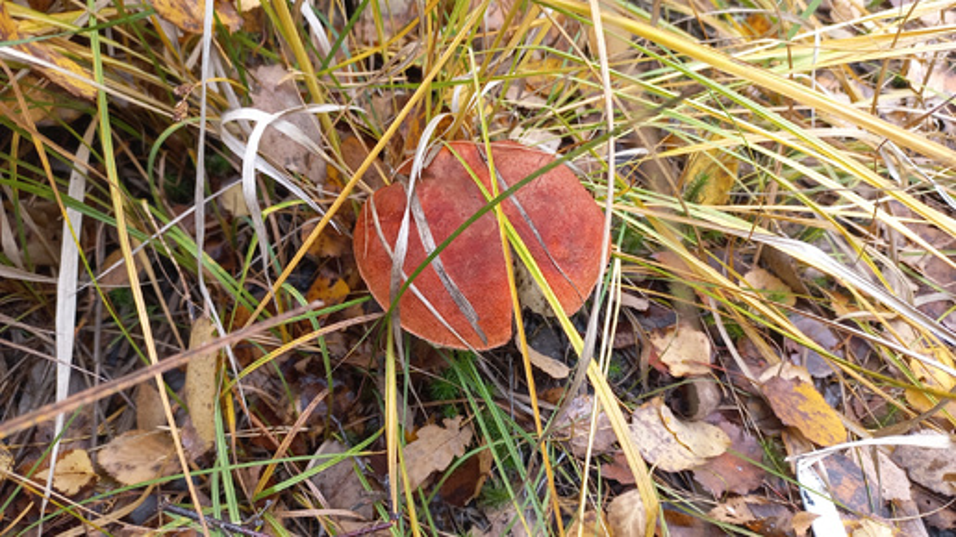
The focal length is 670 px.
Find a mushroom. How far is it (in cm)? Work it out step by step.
Location: (480, 241)
Edge pixels: (360, 271), (603, 213)
Size in pixels = √((603 - 360)² + (271 - 213)²) = 250 px
True size ≈ 11.9 cm
Distance from the camera = focal length × true size / size in pixels = 670 × 11.9 / 250 = 31.9 cm
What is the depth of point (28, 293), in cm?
37.1
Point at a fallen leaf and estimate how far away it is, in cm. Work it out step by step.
Location: (202, 386)
Edge pixels: (201, 454), (202, 317)
Size in pixels = √((202 - 201)² + (454 - 317)²) = 137 px
True size ≈ 7.1 cm
Distance from the camera = focal length × true size / size in pixels = 670 × 7.1 / 137 = 34.7 cm
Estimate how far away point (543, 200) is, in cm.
32.5
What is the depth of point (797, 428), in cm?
38.0
